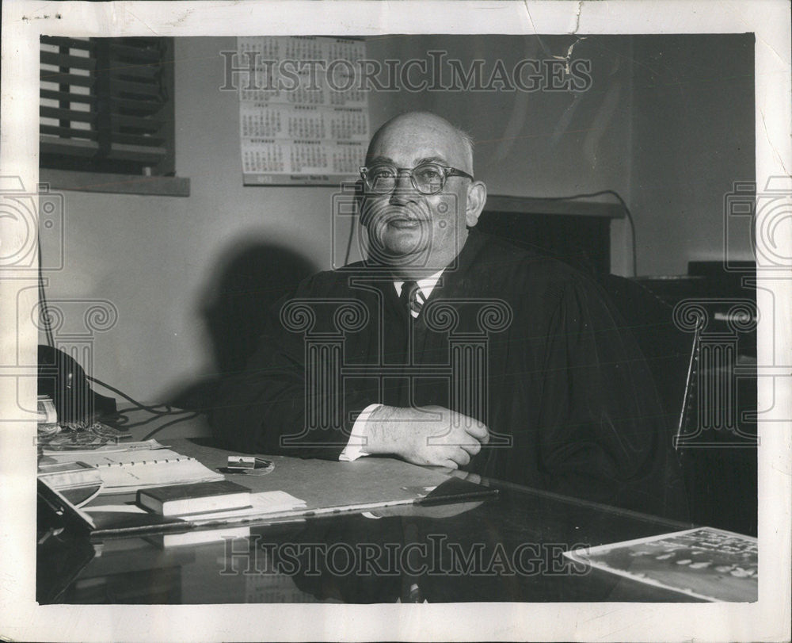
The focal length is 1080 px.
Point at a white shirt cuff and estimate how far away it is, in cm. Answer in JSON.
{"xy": [358, 436], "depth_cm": 133.5}
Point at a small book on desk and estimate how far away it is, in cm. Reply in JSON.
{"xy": [194, 498], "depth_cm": 110.6}
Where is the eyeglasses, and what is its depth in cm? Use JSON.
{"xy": [416, 176], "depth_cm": 147.4}
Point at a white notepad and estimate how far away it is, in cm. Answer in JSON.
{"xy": [142, 469], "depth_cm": 123.1}
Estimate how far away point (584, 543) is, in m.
1.074
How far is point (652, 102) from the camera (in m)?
1.424
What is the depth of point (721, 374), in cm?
135.3
